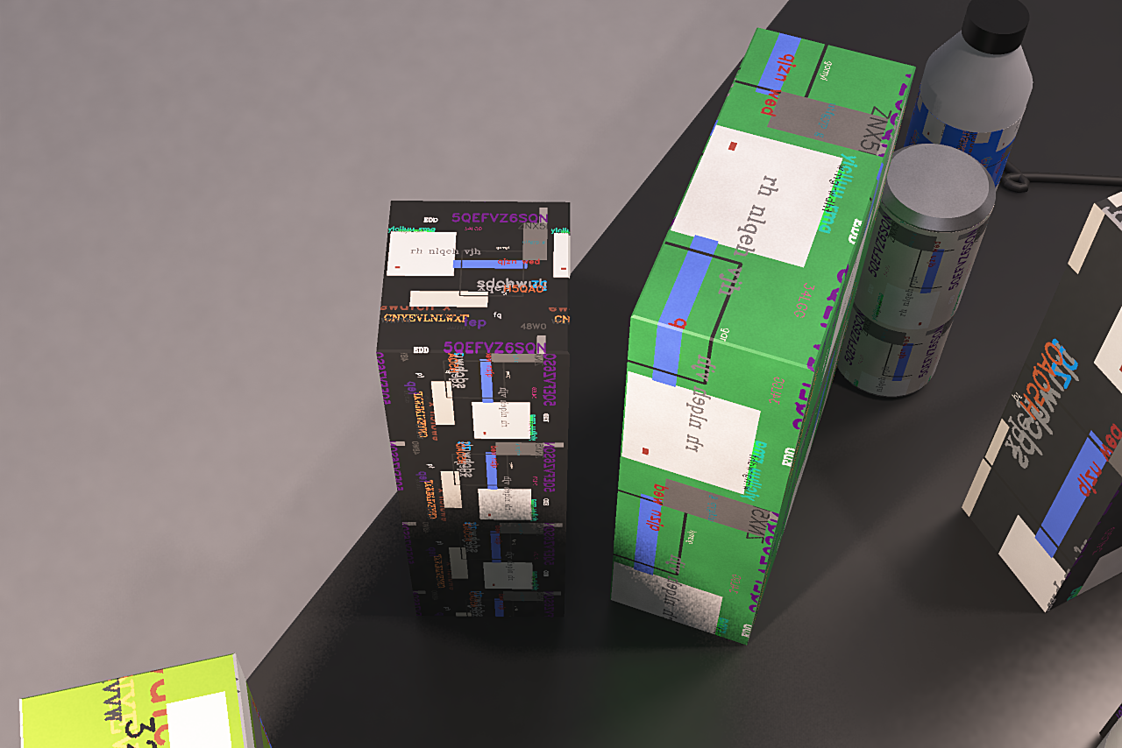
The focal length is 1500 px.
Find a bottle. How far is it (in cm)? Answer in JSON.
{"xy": [976, 86], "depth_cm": 74.5}
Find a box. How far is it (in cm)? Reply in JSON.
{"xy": [748, 327], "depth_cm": 51.8}
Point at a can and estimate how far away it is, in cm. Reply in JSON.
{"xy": [915, 268], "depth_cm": 67.6}
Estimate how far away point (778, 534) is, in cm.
65.7
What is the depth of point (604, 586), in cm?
69.7
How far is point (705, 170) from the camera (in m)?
0.562
